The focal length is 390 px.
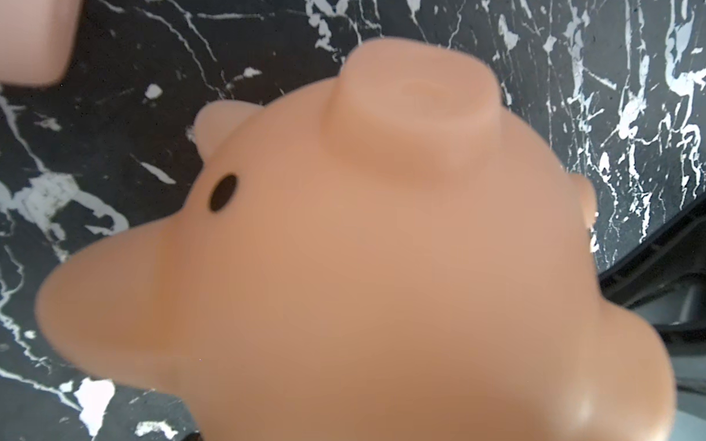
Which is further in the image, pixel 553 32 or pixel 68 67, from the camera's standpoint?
pixel 553 32

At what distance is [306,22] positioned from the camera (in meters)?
0.127

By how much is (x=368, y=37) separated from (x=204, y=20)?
5.2 cm

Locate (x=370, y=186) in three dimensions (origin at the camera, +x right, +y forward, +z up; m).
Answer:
(0.003, 0.063, 0.005)

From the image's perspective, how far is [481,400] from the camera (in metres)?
0.060

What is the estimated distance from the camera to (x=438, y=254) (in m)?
0.061

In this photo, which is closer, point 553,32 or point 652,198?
point 553,32

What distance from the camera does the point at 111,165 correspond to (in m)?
0.120

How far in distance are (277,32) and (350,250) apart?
0.090 metres

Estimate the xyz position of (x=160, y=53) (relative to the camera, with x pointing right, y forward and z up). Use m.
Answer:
(-0.053, 0.116, 0.044)

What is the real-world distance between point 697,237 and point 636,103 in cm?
13.0

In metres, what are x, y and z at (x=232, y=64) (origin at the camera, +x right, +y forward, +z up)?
(-0.036, 0.123, 0.044)

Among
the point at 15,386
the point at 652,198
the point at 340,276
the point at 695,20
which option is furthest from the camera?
the point at 652,198

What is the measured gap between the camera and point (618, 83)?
0.193 m

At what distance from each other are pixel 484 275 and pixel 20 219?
126mm

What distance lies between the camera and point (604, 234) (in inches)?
9.22

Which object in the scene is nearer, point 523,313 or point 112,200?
point 523,313

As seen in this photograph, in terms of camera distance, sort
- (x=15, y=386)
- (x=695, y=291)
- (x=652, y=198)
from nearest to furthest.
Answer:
(x=695, y=291), (x=15, y=386), (x=652, y=198)

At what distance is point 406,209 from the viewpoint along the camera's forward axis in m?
0.062

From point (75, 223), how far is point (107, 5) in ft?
0.189

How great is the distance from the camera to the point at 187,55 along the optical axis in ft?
0.387

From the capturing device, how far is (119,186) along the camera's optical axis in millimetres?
123
